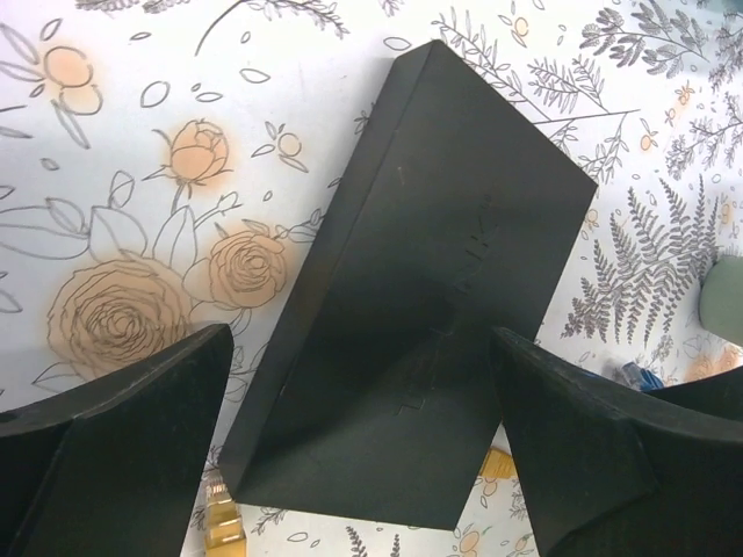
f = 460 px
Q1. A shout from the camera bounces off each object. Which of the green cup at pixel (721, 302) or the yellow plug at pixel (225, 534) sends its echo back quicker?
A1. the yellow plug

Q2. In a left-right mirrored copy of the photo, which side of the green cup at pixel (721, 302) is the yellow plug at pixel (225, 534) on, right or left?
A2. right

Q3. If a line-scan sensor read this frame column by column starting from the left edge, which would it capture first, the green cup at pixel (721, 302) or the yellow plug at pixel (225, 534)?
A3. the yellow plug

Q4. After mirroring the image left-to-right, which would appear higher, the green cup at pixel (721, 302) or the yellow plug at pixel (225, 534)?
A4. the green cup

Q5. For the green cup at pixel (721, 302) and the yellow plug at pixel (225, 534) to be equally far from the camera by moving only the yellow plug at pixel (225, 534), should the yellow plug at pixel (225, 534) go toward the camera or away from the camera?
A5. away from the camera

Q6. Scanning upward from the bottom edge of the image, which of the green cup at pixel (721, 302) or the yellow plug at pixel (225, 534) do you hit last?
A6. the green cup

